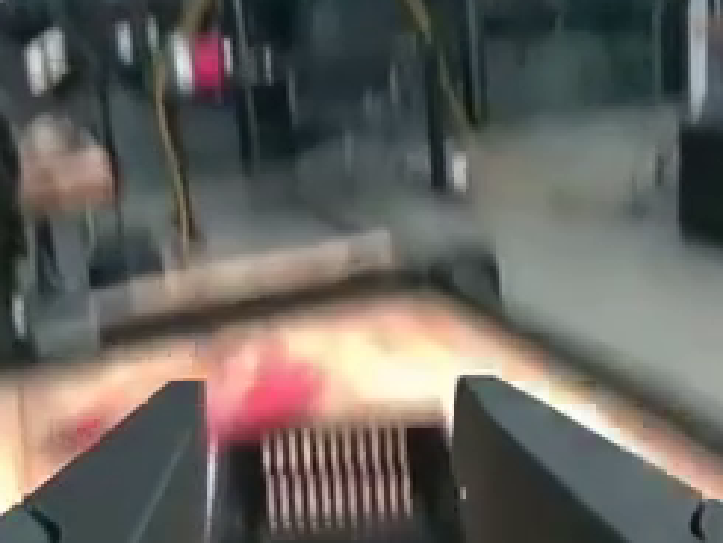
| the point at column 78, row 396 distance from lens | 0.68 m |
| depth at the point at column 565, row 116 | 5.24 m |
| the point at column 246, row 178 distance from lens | 4.73 m |
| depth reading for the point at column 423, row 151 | 5.01 m |
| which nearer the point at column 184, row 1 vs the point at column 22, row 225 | The point at column 22, row 225 |
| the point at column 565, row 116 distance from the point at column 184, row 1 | 2.11 m |
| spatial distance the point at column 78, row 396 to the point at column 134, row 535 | 0.64 m |
